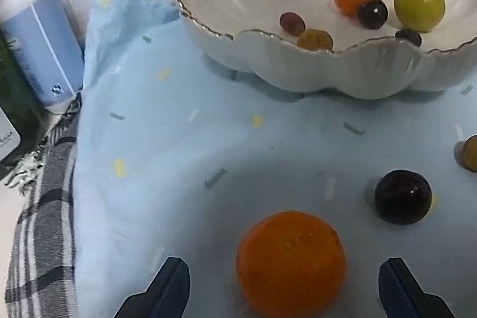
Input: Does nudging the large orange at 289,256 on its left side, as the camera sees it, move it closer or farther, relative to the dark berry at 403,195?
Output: closer
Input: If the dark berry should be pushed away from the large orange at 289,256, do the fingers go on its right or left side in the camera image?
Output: left
